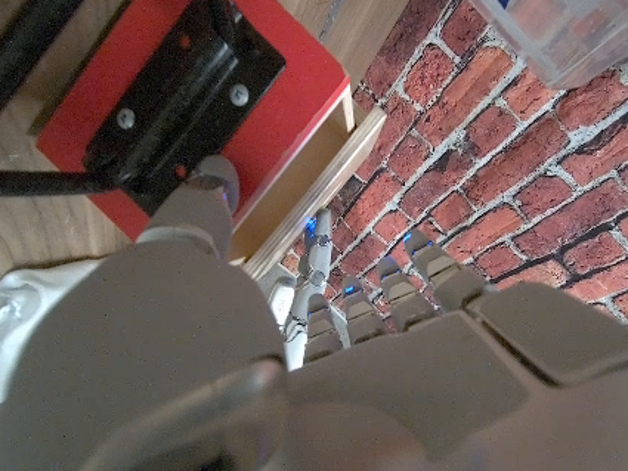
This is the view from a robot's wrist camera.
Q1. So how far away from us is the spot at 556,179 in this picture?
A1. Approximately 51.6cm

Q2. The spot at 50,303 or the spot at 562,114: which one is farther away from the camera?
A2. The spot at 562,114

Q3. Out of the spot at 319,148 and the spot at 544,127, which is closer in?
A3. The spot at 319,148

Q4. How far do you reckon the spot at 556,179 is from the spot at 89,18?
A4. Approximately 61.6cm

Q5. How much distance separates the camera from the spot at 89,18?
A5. Approximately 14.4cm

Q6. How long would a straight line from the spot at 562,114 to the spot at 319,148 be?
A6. Approximately 46.2cm

